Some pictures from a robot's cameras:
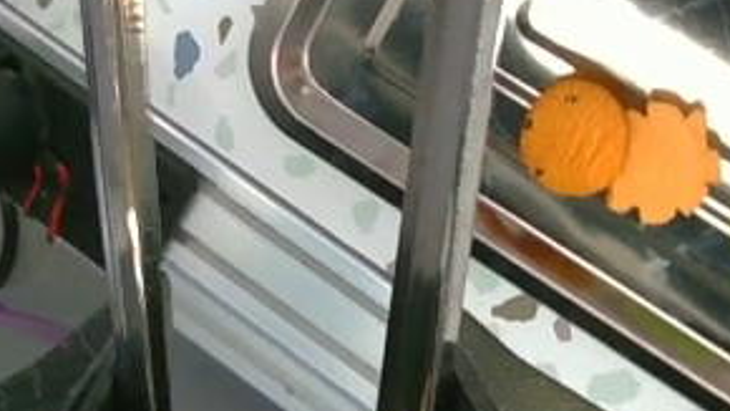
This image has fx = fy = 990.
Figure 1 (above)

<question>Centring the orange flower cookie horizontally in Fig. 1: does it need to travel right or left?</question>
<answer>Left.</answer>
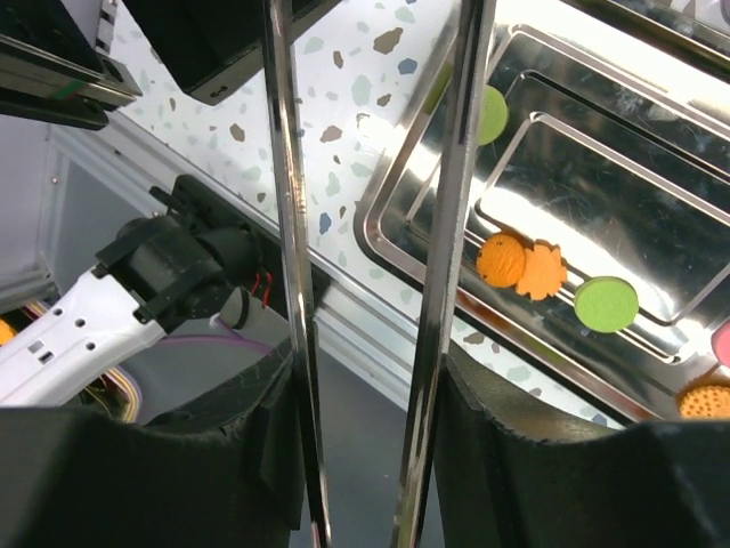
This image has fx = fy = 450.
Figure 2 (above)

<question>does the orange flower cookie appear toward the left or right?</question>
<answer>Right.</answer>
